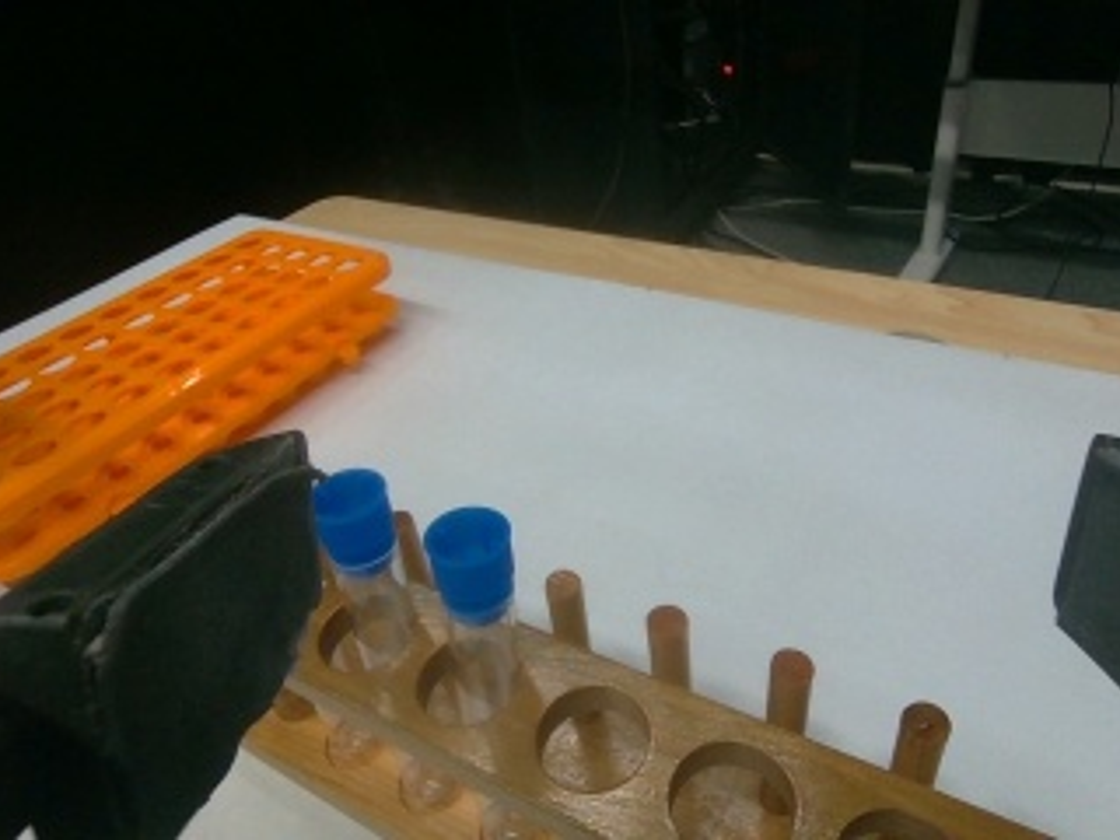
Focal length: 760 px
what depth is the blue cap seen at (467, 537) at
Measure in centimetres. 14.5 centimetres.
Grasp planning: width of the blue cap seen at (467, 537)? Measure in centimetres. 1.4 centimetres.
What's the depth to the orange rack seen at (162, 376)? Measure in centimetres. 35.8 centimetres.
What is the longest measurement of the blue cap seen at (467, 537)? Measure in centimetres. 2.2 centimetres.
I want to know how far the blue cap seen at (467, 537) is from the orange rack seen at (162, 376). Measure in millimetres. 284 millimetres.
